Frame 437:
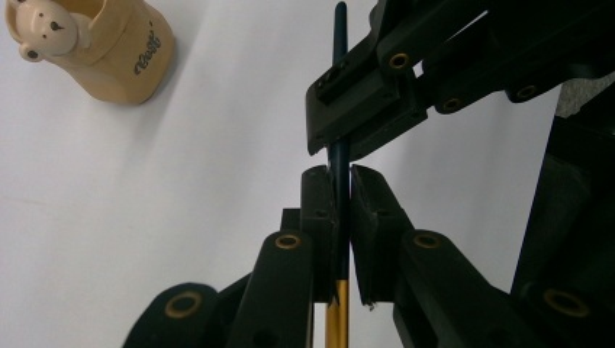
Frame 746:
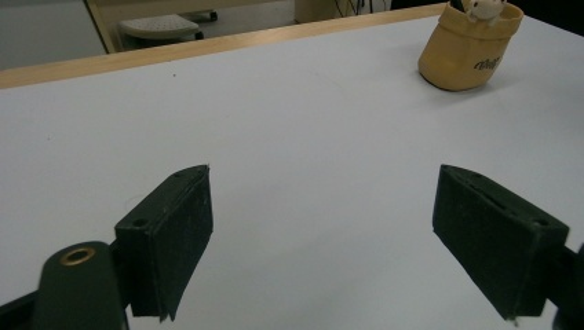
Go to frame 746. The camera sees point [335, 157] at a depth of 25.5cm.
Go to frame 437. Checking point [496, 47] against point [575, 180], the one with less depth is point [496, 47].
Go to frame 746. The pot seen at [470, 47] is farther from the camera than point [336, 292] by 12.4cm.
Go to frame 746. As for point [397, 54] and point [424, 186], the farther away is point [397, 54].
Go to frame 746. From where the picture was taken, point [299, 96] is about 31.8cm away.
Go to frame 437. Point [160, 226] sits 24.7cm from the camera.
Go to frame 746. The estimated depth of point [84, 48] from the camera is 117.4cm.
